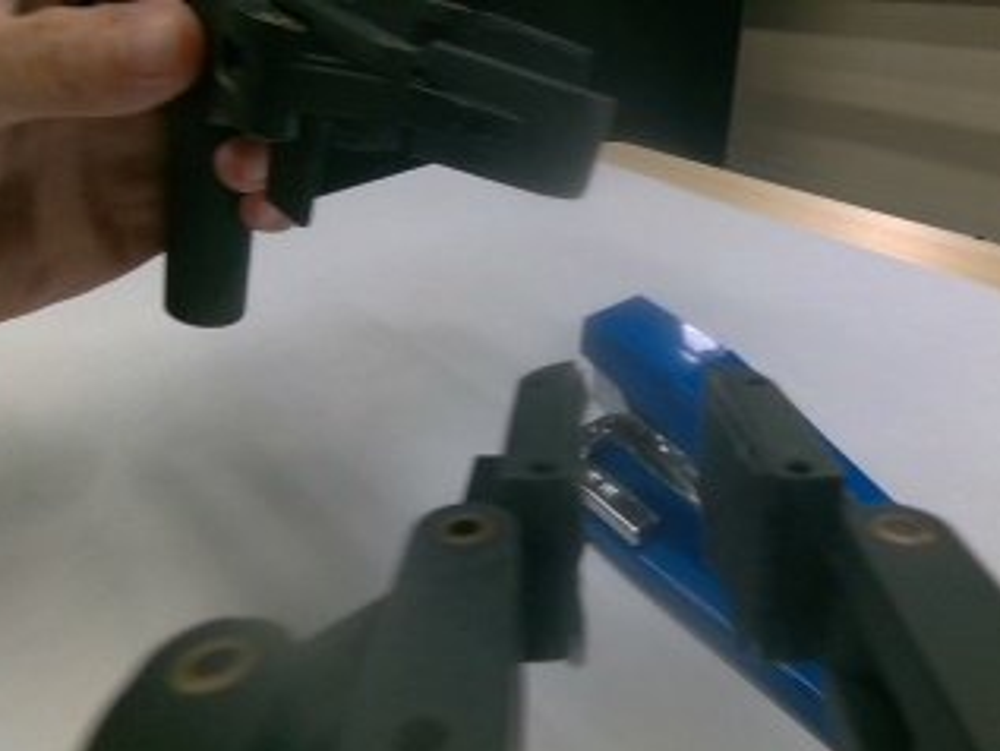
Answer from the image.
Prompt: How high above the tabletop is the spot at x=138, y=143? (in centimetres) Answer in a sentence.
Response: Relative to the tabletop, the height of the spot at x=138, y=143 is 10.9 cm.

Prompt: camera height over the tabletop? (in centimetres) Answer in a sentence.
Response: The lens's height over the tabletop is 15.9 cm.

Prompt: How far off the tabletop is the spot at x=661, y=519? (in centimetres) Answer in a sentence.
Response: Measured up from the tabletop, the spot at x=661, y=519 is at 1.5 cm.

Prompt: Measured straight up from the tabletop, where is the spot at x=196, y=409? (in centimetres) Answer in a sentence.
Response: Relative to the tabletop, the height of the spot at x=196, y=409 is 0.0 cm.

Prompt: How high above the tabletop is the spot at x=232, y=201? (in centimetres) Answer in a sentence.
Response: Measured up from the tabletop, the spot at x=232, y=201 is at 9.3 cm.

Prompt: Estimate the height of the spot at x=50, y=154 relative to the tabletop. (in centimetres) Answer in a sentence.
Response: The spot at x=50, y=154 is 11.1 cm above the tabletop.

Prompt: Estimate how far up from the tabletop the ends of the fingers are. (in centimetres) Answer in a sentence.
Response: The fingertips are 8.9 cm off the tabletop.

